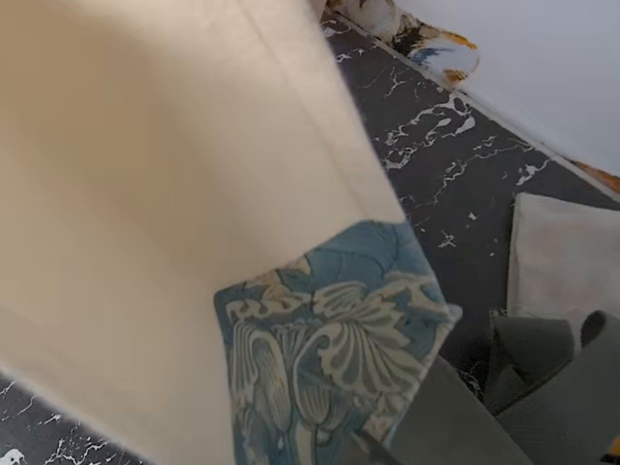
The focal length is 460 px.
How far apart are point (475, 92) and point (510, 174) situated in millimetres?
105

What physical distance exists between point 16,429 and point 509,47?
20.54 inches

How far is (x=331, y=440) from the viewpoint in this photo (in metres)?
0.134

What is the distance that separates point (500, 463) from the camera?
0.298 meters

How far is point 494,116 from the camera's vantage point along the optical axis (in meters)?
0.524

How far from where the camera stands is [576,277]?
0.418 metres

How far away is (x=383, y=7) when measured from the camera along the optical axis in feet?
1.818

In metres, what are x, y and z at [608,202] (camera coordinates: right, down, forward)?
(0.224, -0.027, 0.473)

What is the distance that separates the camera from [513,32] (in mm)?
484

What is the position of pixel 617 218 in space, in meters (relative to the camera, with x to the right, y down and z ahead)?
(0.215, -0.014, 0.444)

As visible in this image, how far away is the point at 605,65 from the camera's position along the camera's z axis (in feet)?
1.496

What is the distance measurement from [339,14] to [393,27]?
0.244 ft

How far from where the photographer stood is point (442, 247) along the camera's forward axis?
43.1 centimetres

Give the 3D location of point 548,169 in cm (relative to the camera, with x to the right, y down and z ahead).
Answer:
(19.0, -5.3, 48.4)

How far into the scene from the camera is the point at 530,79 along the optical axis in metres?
0.500
